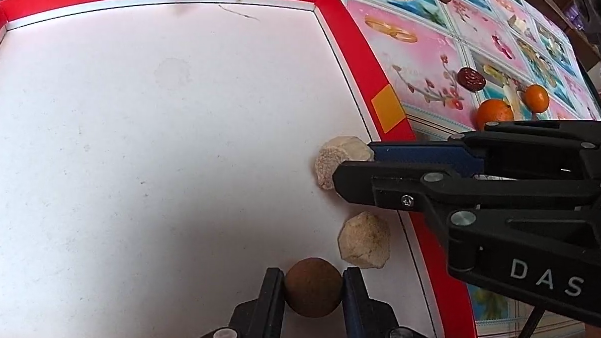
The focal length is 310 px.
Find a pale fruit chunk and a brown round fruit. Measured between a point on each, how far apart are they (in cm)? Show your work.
Pale fruit chunk: pixel (340, 159), depth ≈ 13.7 cm
Brown round fruit: pixel (314, 289), depth ≈ 10.7 cm
Gap across the image ≈ 5.1 cm
Depth gap = 13.7 − 10.7 = 3.0 cm
Straight-line distance = √(gap across the image² + depth gap²) = √(5.1² + 3.0²) = 5.9 cm
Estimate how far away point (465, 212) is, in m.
0.078
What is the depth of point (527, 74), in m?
0.321
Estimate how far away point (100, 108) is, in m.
0.129
